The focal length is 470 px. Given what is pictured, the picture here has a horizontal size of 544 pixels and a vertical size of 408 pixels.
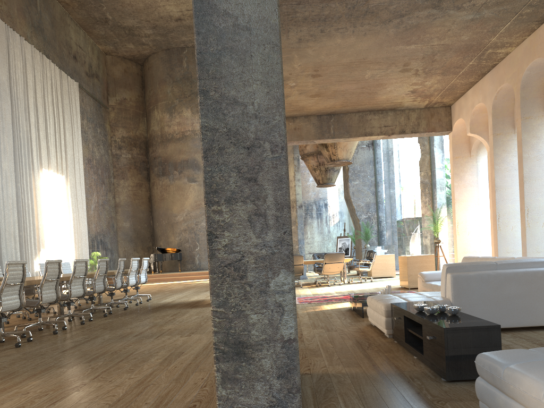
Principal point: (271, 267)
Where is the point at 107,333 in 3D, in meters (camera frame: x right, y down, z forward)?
(-2.17, 0.88, 6.16)

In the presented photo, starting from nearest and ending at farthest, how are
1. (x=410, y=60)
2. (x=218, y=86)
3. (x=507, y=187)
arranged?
(x=218, y=86), (x=410, y=60), (x=507, y=187)

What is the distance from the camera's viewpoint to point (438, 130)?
9934 mm

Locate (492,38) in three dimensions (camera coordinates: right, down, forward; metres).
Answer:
(3.18, -3.30, 6.74)

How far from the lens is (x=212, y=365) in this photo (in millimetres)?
4002

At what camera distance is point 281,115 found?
7.87 ft

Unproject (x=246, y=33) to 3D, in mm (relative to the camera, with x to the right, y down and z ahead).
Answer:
(-129, -1197, 2394)

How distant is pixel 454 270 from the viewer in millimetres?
4824

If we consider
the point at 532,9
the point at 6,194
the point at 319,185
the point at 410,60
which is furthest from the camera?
the point at 319,185

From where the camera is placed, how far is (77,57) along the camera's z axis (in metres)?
20.3

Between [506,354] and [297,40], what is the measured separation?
5518 millimetres

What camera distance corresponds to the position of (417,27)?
6264mm

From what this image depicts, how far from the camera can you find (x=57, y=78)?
1795 centimetres

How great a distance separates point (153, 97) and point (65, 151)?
7.45m

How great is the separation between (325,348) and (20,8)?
17.5 metres

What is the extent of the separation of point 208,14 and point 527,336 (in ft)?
13.0

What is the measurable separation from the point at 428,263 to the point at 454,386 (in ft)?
24.3

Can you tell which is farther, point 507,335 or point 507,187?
point 507,187

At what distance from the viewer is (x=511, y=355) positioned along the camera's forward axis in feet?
7.44

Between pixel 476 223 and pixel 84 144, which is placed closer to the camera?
pixel 476 223

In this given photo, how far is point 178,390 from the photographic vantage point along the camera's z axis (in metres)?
3.28

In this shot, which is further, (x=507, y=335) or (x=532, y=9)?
(x=532, y=9)

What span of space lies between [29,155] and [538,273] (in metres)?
15.8
